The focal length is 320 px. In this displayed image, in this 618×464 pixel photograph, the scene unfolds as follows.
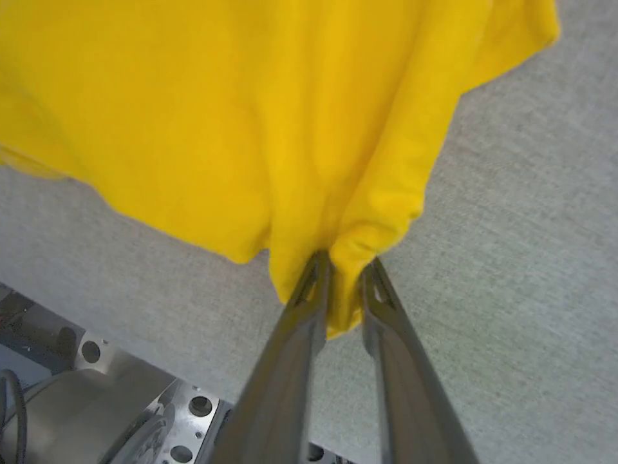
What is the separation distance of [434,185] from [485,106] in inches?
0.96

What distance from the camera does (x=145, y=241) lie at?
11.6 cm

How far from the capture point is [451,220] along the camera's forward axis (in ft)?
0.29

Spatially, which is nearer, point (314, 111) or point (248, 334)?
point (314, 111)

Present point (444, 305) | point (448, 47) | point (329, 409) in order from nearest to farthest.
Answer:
point (448, 47) < point (444, 305) < point (329, 409)

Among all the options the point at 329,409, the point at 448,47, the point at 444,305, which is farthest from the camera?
the point at 329,409

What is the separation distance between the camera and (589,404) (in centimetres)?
9.1

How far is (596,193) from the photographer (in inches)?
3.09

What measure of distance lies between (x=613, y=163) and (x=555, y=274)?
0.03 metres

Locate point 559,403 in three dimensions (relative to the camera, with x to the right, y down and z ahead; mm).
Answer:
(80, 55, 94)

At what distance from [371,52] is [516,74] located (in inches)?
1.51

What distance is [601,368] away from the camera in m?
0.09

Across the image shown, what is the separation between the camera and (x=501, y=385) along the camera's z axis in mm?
97

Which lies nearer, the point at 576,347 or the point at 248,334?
the point at 576,347

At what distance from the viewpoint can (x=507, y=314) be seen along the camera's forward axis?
92mm

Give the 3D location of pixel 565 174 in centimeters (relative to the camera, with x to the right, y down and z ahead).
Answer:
(6.9, -1.5, 7.9)

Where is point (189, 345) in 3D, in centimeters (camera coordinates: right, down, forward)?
(-4.6, 4.4, 12.6)

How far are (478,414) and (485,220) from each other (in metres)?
0.07

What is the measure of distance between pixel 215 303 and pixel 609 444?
0.466ft

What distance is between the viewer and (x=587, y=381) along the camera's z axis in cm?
9.0

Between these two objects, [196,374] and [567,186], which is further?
[196,374]

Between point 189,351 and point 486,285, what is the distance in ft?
0.36

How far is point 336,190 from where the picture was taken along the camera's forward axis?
9.3 centimetres
